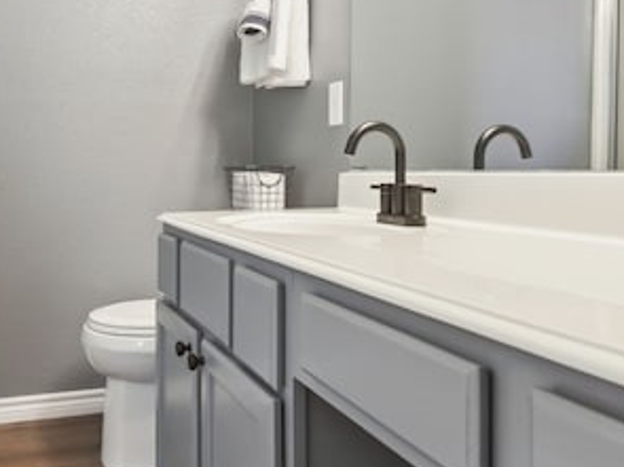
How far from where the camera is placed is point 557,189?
44.4 inches

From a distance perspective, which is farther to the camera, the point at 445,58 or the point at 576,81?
the point at 445,58

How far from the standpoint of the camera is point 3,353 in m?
2.10

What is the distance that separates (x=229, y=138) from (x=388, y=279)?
1.88 meters

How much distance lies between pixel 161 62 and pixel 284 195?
74 centimetres

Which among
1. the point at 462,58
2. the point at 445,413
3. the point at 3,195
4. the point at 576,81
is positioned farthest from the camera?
the point at 3,195

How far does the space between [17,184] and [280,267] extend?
5.21 feet

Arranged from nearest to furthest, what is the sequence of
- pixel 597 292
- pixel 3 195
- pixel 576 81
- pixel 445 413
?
pixel 445 413 < pixel 597 292 < pixel 576 81 < pixel 3 195

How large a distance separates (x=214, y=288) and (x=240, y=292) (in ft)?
0.43

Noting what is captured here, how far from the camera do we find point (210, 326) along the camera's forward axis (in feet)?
3.74

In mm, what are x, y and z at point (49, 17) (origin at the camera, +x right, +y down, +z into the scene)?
(-971, -798, 2048)

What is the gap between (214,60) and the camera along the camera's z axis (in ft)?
7.69

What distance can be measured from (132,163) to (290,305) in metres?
1.59

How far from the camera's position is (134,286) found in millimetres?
2300

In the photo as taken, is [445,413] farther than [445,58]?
No

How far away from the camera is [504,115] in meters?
1.29

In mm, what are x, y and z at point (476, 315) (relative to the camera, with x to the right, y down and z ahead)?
(121, 61, 499)

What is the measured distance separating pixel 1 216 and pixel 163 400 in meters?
1.06

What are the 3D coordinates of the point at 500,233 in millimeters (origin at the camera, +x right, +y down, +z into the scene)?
(327, -5, 1167)

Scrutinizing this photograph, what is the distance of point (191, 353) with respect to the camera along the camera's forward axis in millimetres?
1215

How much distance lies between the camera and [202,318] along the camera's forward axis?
3.90 ft

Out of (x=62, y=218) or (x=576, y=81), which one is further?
(x=62, y=218)

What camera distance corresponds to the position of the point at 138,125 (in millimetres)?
2240
